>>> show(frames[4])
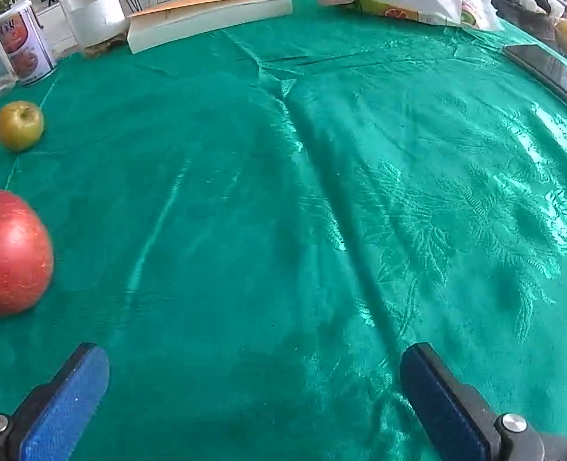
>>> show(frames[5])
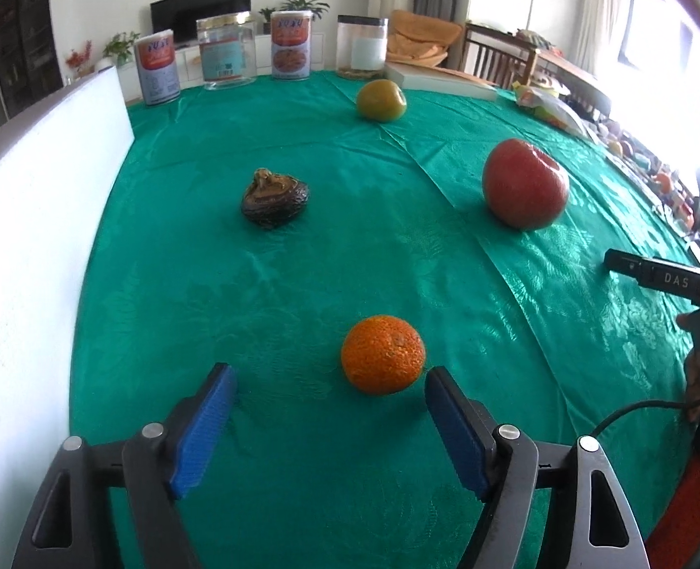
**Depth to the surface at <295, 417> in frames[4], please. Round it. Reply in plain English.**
Maybe 12cm.

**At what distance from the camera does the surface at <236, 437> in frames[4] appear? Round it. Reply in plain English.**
It's roughly 12cm from the lens.

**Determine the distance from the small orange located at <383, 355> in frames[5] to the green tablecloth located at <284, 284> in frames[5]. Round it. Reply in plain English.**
It's about 7cm.

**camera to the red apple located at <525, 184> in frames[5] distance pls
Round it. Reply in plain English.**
16cm or so.

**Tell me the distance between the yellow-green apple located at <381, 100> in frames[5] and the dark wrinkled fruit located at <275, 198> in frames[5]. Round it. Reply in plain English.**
My estimate is 19cm.

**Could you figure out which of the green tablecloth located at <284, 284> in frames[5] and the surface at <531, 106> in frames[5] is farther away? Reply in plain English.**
The farther one is the surface at <531, 106> in frames[5].

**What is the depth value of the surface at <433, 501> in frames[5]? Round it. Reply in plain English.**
The camera is 9cm from the surface at <433, 501> in frames[5].

